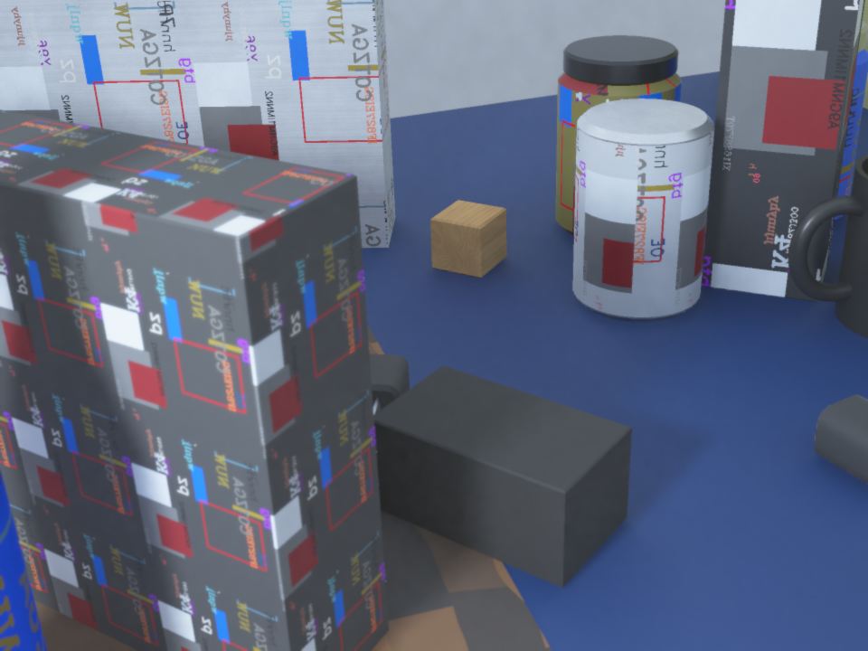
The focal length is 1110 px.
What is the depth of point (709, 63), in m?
3.221
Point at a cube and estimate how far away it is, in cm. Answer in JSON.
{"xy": [468, 238], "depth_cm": 68.0}
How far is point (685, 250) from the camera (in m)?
0.613
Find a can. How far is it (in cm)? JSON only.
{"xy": [641, 208], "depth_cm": 59.6}
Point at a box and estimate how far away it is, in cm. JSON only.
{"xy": [504, 472], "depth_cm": 42.7}
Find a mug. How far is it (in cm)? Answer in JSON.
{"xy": [853, 257], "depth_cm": 60.1}
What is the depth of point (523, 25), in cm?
309.8
